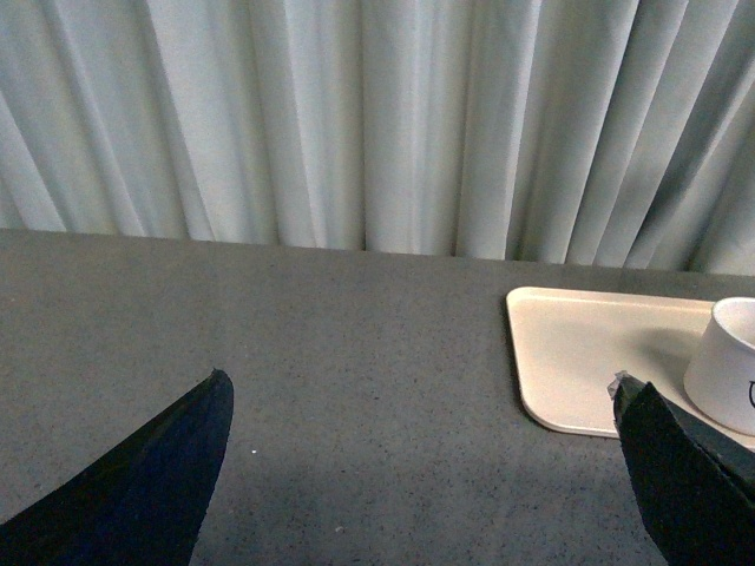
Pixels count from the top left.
(1) Along the line the hand is pointing, how far ahead of the fingertips does the mug at x=731, y=366 lie, in mm?
Solution: About 213 mm along the axis.
(2) How far is the mug at x=731, y=366 laterally from where the fingertips are, in mm?
Solution: Looks like 274 mm to the right.
